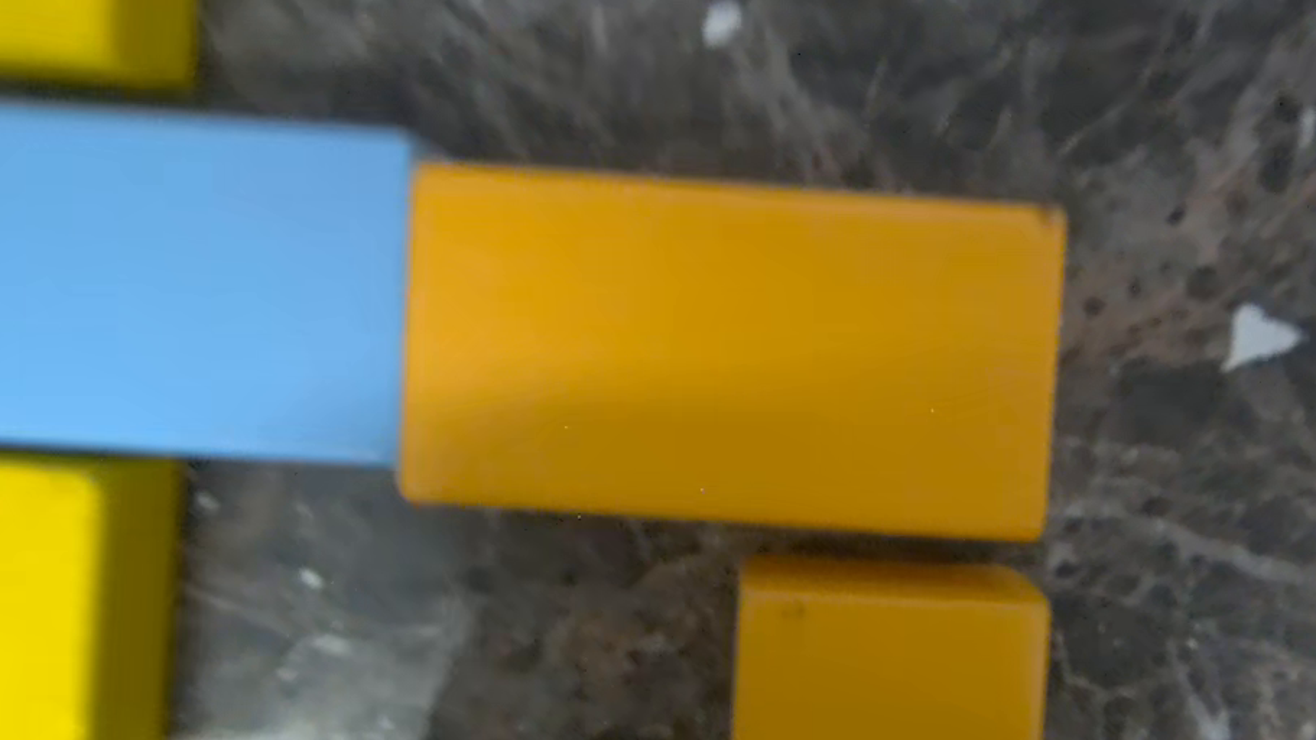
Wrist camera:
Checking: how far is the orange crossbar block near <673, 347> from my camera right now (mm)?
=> 90 millimeters.
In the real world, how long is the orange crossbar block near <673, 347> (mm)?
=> 60 millimeters.
